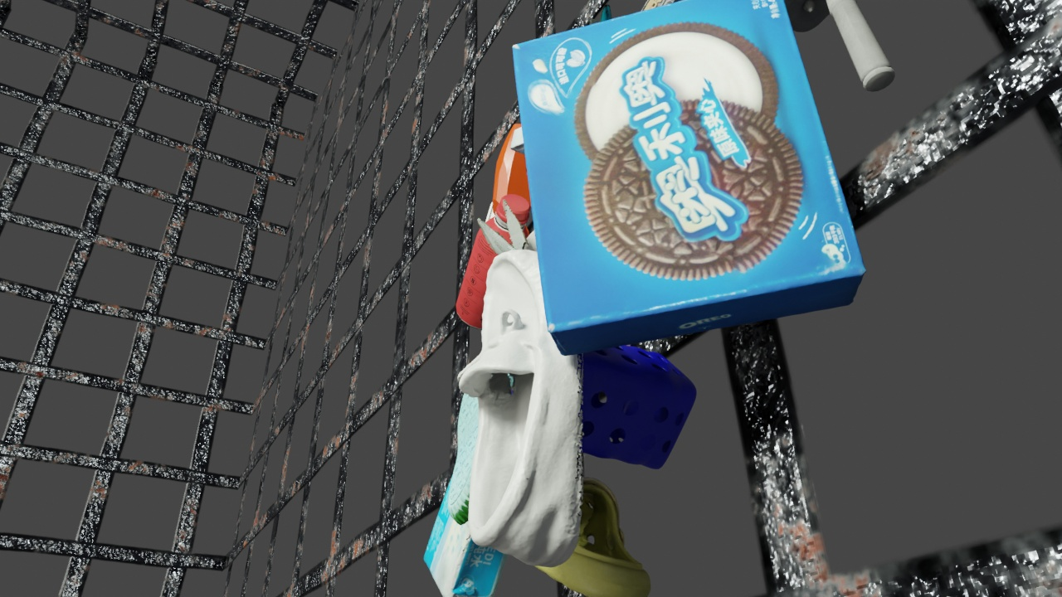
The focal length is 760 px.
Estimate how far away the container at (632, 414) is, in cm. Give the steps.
Edge pixels: (640, 348), (642, 466)
True size: about 9.5 cm
Size in pixels = sqrt((642 - 640)^2 + (466 - 348)^2) = 118 px
Distance = focal length * true size / size in pixels = 760 * 9.5 / 118 = 61.2 cm
